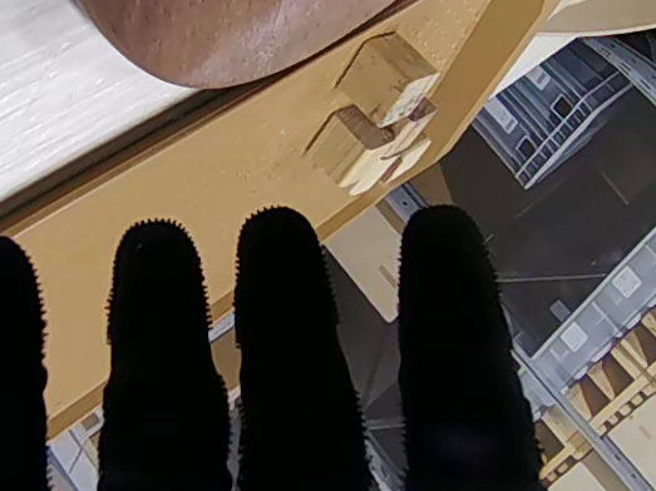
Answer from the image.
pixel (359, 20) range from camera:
25 centimeters
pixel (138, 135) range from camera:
22 centimeters
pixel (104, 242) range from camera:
26 centimeters
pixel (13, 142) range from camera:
18 centimeters
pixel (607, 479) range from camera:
60 centimeters
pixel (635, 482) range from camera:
59 centimeters
